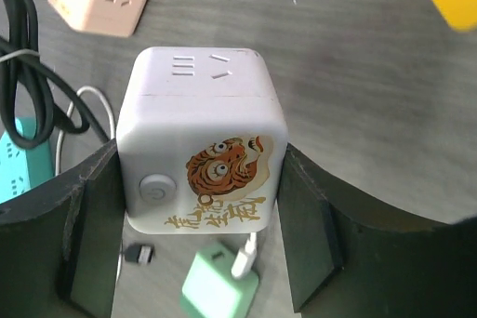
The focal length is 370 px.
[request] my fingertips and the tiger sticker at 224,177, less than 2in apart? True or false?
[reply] true
